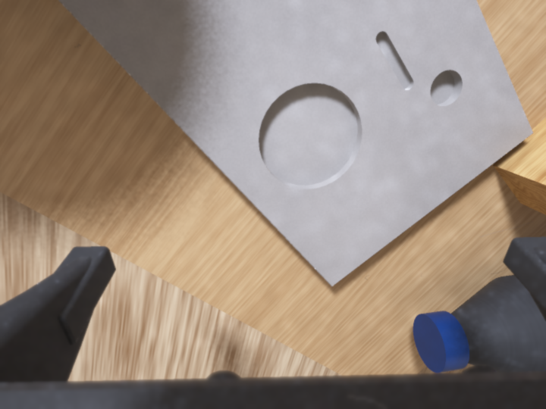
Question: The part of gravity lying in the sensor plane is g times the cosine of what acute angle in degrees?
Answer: 65

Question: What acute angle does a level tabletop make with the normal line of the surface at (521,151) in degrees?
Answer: 0

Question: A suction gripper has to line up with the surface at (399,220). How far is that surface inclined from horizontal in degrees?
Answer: 0

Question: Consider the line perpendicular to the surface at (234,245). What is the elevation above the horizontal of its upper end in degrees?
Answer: 90

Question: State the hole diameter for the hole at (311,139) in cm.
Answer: 5

